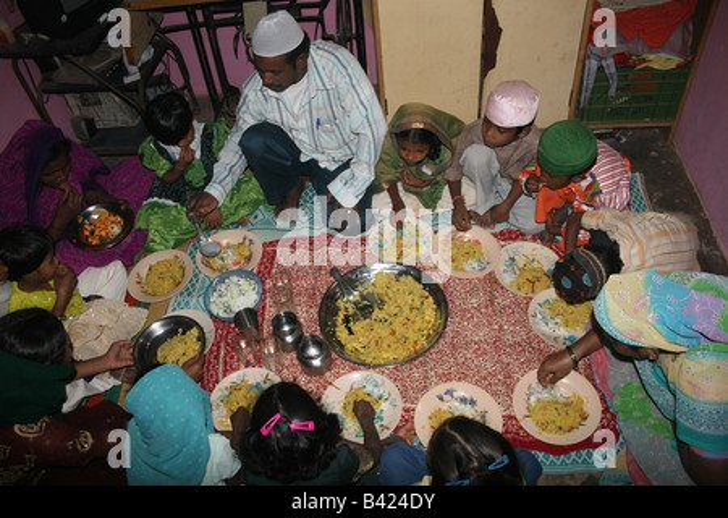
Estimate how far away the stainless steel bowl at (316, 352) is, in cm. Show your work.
Edge pixels: (314, 334), (314, 376)
Real span ~ 25.2 cm
Span in pixels = 376 - 334 = 42 px
Focal length ~ 490 px
Depth = focal length * real span / span in pixels = 490 * 25.2 / 42 = 294.0 cm
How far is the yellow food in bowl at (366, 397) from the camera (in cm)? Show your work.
Edge pixels: (342, 403), (380, 403)
Real span ~ 21.6 cm
Span in pixels = 380 - 342 = 38 px
Depth = focal length * real span / span in pixels = 490 * 21.6 / 38 = 278.5 cm
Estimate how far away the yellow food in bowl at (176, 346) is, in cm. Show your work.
Edge pixels: (156, 360), (201, 334)
Real span ~ 32.1 cm
Span in pixels = sqrt((201 - 156)**2 + (360 - 334)**2) = 52 px
Depth = focal length * real span / span in pixels = 490 * 32.1 / 52 = 302.5 cm
